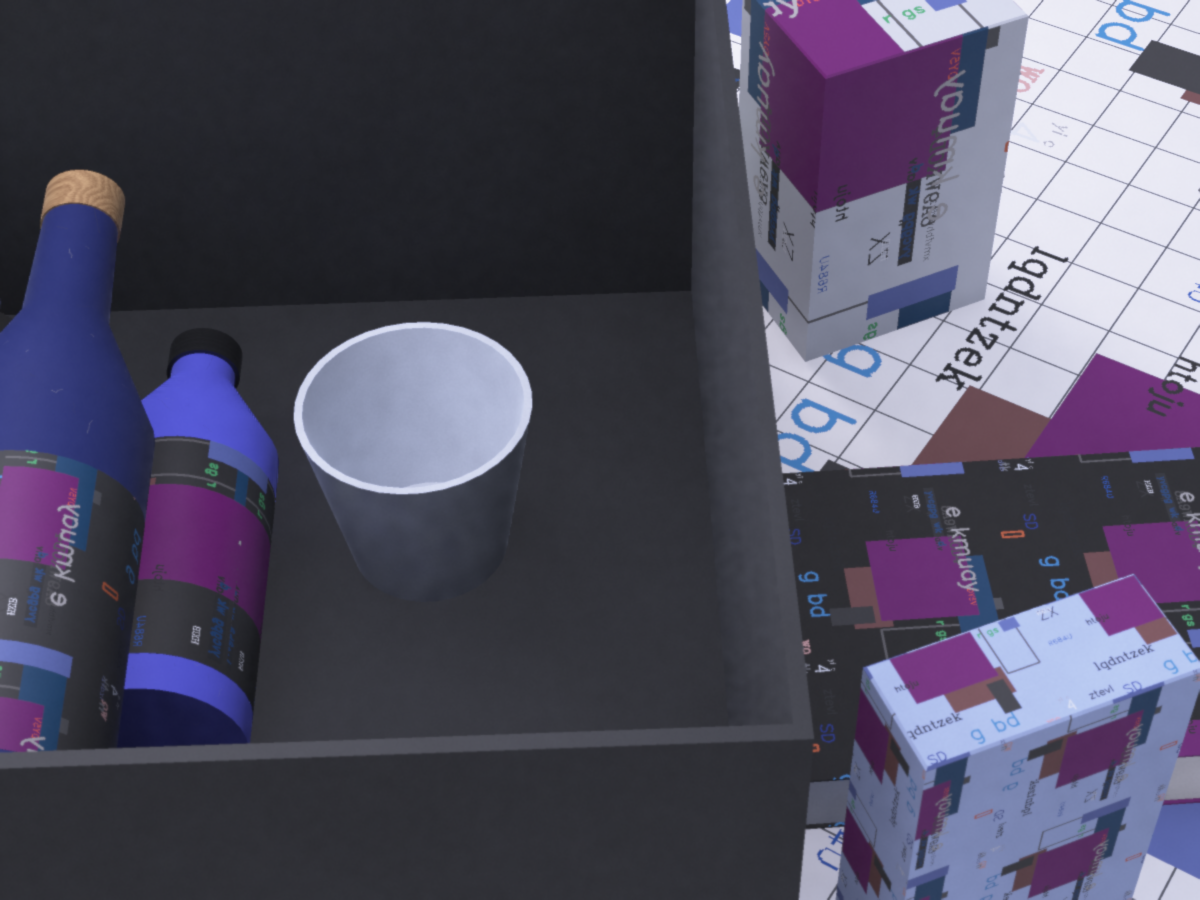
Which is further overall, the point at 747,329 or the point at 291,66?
the point at 291,66

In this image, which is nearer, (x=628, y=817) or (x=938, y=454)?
(x=628, y=817)

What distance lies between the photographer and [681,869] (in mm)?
548

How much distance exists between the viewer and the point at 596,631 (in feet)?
2.63

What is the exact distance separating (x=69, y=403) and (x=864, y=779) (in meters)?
0.30

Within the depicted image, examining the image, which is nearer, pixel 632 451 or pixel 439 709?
pixel 439 709

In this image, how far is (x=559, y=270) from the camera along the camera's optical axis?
92.1 cm

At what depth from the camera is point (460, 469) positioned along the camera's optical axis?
0.84m

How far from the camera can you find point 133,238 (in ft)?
2.95

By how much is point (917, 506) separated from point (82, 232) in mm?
335

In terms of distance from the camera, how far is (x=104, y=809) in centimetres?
51.9

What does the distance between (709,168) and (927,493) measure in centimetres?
15.6

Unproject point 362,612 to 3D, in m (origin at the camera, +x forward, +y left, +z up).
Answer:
(0.811, 0.093, -0.064)

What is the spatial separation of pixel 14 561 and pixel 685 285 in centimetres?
37.2

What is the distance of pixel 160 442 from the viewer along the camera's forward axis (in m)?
0.78

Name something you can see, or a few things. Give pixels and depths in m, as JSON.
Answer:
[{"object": "cup", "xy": [418, 436], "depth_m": 0.837}, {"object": "box", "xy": [875, 158], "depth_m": 0.833}]

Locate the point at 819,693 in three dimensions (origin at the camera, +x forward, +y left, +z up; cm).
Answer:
(74.5, -7.9, -8.8)

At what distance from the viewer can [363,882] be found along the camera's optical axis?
54.8cm
